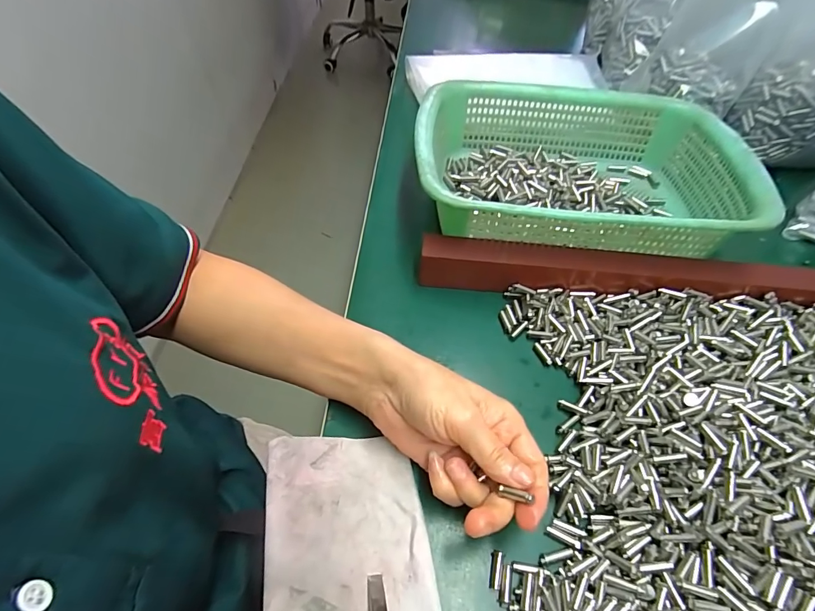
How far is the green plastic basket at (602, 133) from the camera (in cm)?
39.5
